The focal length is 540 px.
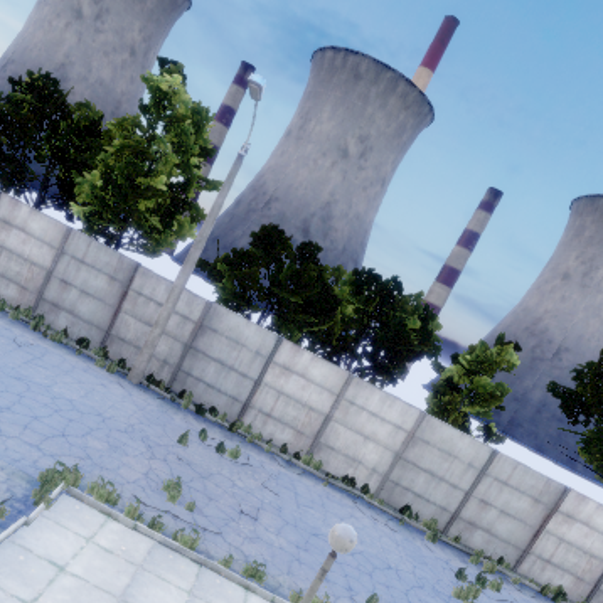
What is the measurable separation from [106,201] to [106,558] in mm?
14915

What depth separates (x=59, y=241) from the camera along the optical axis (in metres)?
19.6

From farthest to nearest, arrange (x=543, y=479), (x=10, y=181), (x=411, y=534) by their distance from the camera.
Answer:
(x=10, y=181) → (x=543, y=479) → (x=411, y=534)

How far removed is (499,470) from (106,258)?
16200 mm

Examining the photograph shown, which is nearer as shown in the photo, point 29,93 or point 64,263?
point 64,263

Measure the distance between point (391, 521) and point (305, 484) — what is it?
11.2 ft

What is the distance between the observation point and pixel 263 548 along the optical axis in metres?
11.6

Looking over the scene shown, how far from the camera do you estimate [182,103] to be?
76.5ft

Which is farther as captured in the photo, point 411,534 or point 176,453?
point 411,534

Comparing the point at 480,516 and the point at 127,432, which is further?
the point at 480,516

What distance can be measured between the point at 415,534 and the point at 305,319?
944 cm

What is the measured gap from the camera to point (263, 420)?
19.6 metres

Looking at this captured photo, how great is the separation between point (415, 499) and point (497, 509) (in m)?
2.97

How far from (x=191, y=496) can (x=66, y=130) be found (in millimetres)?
17836

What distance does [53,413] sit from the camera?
12882 mm

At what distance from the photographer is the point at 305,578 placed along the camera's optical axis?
1127cm

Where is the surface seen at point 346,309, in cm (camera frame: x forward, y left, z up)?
(2655, -210, -52)

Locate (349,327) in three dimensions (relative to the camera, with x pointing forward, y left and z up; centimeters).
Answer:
(2427, -208, -130)

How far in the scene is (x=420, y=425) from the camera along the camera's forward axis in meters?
19.4

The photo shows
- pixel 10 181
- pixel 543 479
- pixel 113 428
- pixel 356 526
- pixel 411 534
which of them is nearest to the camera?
pixel 113 428

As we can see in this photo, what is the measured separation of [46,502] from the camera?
879 cm

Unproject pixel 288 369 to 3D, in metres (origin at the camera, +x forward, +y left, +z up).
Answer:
(19.56, 0.50, -2.58)

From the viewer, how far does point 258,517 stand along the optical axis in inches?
513
